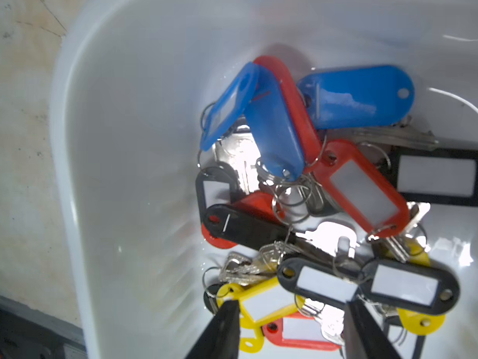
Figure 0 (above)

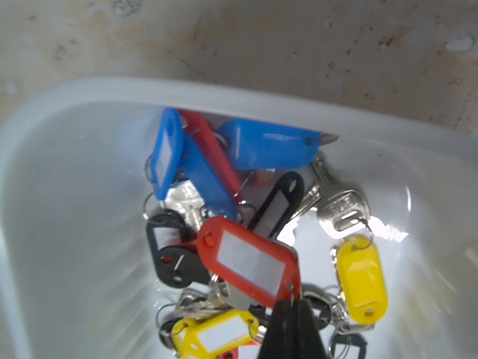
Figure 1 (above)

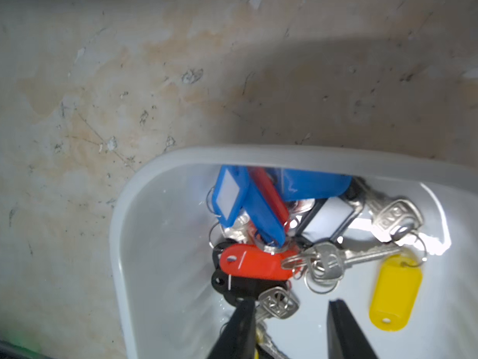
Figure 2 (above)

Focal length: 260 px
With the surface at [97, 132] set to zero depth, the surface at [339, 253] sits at -5.1 cm.
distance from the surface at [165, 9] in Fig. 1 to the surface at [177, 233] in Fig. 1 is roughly 10.1 cm
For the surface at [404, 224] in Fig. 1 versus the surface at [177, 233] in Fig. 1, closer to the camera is the surface at [404, 224] in Fig. 1.
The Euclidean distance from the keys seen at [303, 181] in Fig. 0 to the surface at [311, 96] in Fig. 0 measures 3.5 cm.
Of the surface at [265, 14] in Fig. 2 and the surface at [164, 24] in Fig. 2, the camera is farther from the surface at [164, 24] in Fig. 2.
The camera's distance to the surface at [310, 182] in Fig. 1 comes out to 12.3 cm.
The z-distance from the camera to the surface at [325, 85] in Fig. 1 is 11.0 cm.
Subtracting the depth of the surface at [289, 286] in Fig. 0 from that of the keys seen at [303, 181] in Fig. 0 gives -2.0 cm.
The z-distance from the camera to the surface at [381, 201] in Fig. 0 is 9.8 cm.
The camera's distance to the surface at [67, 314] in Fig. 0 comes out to 24.3 cm.
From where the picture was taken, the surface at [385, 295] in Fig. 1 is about 12.9 cm away.
